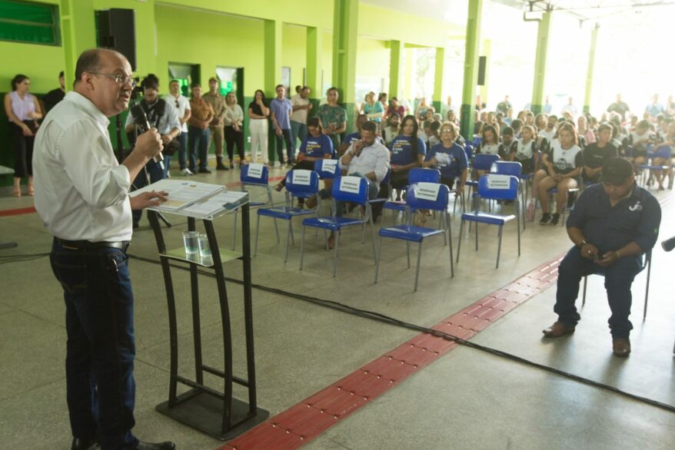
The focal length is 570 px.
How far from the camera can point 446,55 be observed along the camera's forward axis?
19.3m

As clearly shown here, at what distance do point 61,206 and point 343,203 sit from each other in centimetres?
492

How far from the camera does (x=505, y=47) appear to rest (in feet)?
85.1

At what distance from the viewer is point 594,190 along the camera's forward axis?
3948mm

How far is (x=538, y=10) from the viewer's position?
1580cm

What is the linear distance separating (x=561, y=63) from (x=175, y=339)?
2541 centimetres

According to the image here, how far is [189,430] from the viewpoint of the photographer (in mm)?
2700

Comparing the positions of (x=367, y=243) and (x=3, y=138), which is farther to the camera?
(x=3, y=138)

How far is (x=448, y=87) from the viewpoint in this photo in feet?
86.6

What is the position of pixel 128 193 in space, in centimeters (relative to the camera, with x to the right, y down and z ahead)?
(-78, -12, 212)

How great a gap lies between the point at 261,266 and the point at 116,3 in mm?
6920

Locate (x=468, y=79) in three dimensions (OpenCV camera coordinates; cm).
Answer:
(312, -347, 1348)

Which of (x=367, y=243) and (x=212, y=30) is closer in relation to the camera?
(x=367, y=243)

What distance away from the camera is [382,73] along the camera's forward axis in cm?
2006

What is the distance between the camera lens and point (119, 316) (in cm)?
222

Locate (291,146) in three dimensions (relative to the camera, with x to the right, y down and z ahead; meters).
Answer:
(-1.03, -1.77, 12.79)

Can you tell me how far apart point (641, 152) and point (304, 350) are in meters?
9.15

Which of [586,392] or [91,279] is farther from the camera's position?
[586,392]

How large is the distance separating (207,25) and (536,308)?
11.7 metres

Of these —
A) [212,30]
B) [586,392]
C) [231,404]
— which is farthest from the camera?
[212,30]

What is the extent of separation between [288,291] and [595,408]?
252 cm

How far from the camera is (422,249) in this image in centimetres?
627

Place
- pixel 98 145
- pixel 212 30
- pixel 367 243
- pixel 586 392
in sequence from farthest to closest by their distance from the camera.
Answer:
1. pixel 212 30
2. pixel 367 243
3. pixel 586 392
4. pixel 98 145
